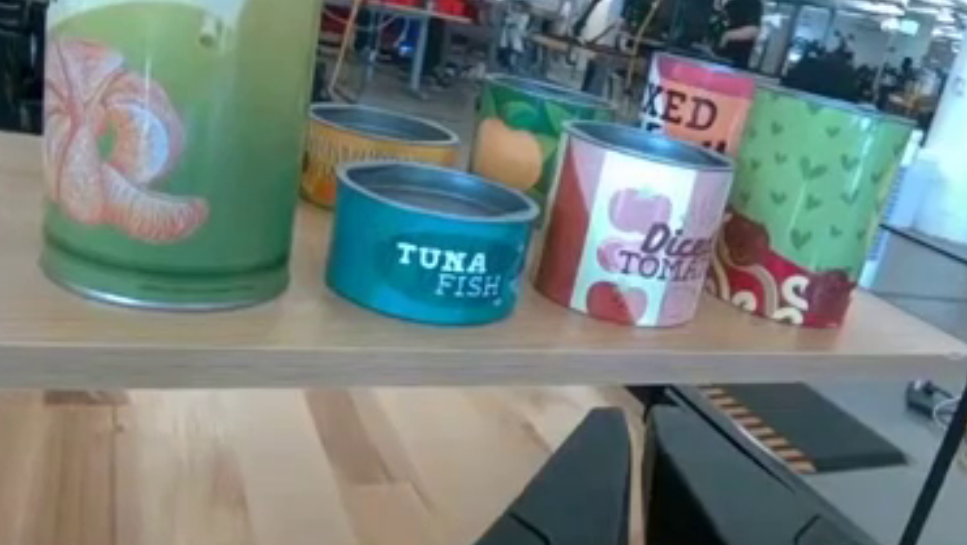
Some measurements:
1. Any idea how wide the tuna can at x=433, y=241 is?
65 mm
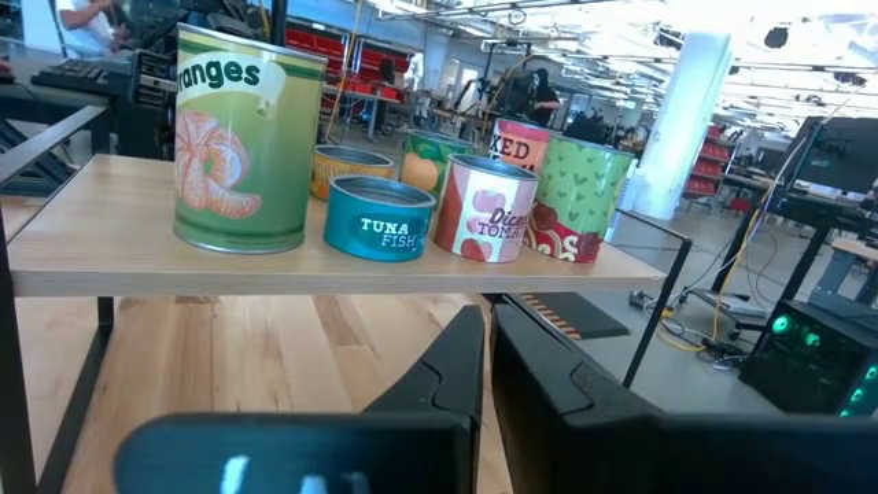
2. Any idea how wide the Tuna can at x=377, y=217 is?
66 mm
